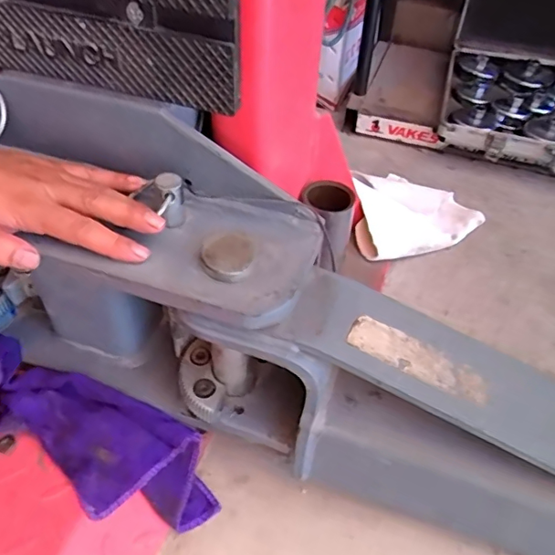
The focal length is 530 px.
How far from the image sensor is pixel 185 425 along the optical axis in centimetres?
49.0

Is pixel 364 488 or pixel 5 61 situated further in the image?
pixel 364 488

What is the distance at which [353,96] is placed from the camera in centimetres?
97.8

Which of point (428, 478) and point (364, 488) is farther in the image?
point (364, 488)

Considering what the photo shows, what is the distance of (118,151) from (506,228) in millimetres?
584

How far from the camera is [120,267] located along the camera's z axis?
1.254 ft

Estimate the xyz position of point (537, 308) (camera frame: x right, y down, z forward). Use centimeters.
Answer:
(32.8, 4.0, 66.3)

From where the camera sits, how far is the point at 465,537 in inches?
18.21

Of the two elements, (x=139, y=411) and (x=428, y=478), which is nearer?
(x=428, y=478)

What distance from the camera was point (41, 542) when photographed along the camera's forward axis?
422mm

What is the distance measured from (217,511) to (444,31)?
102.8 centimetres

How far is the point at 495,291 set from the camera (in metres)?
0.687

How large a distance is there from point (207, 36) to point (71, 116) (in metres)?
0.151

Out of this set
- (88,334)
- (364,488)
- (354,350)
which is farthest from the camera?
(88,334)

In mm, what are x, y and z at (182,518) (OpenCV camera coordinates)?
(-85, 214, 468)

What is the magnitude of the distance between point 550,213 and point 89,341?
69.3cm

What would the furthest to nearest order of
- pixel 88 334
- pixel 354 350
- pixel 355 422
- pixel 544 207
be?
pixel 544 207 → pixel 88 334 → pixel 355 422 → pixel 354 350

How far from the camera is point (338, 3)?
898mm

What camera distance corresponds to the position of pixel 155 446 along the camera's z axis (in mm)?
478

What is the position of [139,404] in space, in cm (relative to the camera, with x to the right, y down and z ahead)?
(-12.9, 11.9, 49.1)

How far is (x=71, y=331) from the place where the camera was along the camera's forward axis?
20.43 inches

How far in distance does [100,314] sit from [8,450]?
0.485 feet

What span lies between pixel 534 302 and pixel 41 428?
585 millimetres
